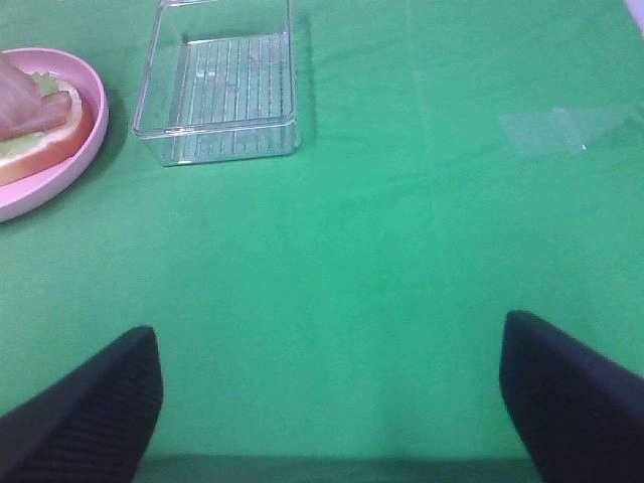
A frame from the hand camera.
Estimate the distance between the camera and the point at (462,296). Give it in inches. Number only. -> 13.9
Estimate the distance between the camera and the point at (180,454). Give it in inches. Number only. -> 12.3
Estimate the distance between the camera and the point at (31,451). Give it in inches. Number only. -> 2.8
Estimate the distance between the camera and the point at (484,59). Give it in inches. Number only. -> 19.2
Estimate the distance between the camera and the point at (82,329). Give it in inches. Number only. -> 14.2
Estimate the distance between the camera and the point at (225,27). Give it in inches. Number only. -> 21.5
Next, the distance between the point at (225,27) and the point at (484,59). Give it in inches. Number only. -> 10.7
Give the depth of the point at (619,348) relative to the camera. Give it in inches. Number only. -> 12.8
